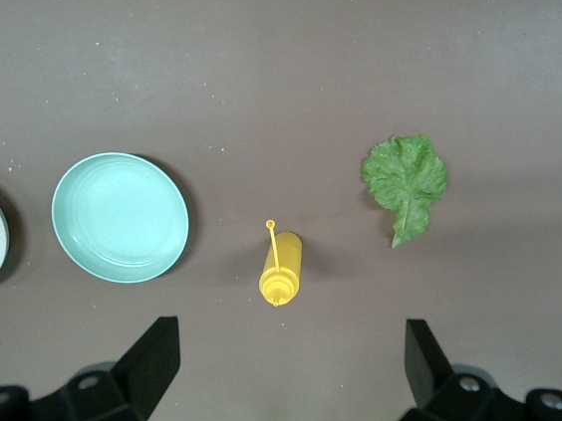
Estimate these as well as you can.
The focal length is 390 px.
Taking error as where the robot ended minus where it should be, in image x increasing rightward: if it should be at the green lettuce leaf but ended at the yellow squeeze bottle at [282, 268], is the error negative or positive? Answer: negative
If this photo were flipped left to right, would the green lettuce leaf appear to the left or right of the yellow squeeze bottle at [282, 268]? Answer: left
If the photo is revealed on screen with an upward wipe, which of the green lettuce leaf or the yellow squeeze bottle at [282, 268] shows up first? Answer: the yellow squeeze bottle
